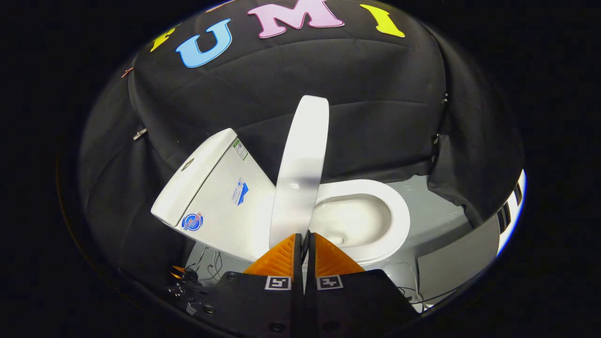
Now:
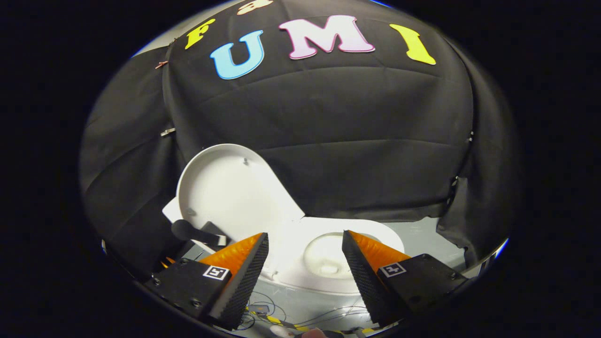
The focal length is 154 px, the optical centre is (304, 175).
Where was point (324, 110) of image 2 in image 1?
[298, 80]
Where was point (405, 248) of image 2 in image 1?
[402, 206]
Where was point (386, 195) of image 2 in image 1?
[372, 157]
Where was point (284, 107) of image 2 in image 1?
[257, 82]
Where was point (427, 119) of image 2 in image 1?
[402, 82]
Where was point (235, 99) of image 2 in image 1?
[204, 84]
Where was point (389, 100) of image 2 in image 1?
[362, 65]
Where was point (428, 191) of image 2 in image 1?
[412, 149]
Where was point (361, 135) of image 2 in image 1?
[339, 100]
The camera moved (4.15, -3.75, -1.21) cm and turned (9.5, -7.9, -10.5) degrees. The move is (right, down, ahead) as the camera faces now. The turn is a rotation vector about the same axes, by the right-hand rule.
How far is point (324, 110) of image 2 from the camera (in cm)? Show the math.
In image 1: (298, 80)
Lens distortion: too large to triangulate
Depth ≈ 60.9 cm
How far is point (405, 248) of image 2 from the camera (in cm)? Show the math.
In image 1: (402, 206)
Lens distortion: too large to triangulate
Depth ≈ 65.4 cm
